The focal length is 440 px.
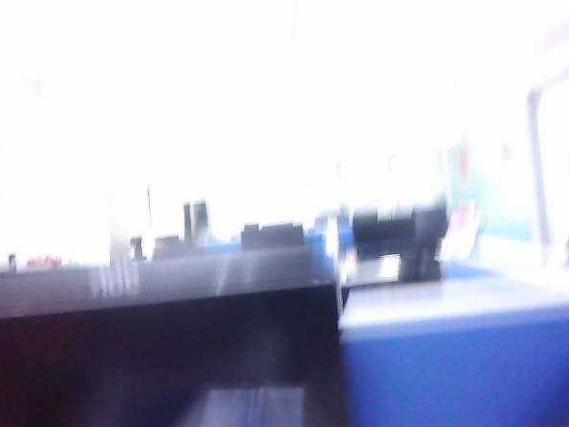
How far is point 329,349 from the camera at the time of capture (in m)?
0.401

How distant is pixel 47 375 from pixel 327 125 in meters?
3.620

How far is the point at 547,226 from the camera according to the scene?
2693 mm

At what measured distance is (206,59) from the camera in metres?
3.059

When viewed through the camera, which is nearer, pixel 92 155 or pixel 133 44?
pixel 133 44

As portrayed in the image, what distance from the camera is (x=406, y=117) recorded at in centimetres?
370.0

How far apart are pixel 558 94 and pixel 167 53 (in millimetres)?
2462

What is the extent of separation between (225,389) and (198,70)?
3.075 metres

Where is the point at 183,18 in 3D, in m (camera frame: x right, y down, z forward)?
(-0.603, -1.160, 2.648)

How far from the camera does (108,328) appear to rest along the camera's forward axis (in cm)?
39.0

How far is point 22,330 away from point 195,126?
137.94 inches

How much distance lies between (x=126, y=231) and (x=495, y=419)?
3377 mm

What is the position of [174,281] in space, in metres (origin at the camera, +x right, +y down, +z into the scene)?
(-0.103, 0.064, 0.416)

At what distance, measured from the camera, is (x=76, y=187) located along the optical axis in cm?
337.8

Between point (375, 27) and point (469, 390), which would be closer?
point (469, 390)

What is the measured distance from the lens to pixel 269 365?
1.308 ft

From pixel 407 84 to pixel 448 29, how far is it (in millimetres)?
678

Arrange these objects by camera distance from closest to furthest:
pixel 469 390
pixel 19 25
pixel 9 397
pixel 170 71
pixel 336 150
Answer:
pixel 9 397
pixel 469 390
pixel 19 25
pixel 170 71
pixel 336 150

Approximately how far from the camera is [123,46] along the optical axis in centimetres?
288.3

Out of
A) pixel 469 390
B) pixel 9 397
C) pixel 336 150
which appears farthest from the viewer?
pixel 336 150

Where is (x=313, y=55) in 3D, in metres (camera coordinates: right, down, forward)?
(0.198, -1.078, 2.998)

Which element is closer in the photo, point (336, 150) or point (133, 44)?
point (133, 44)

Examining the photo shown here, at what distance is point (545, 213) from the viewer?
269.9cm
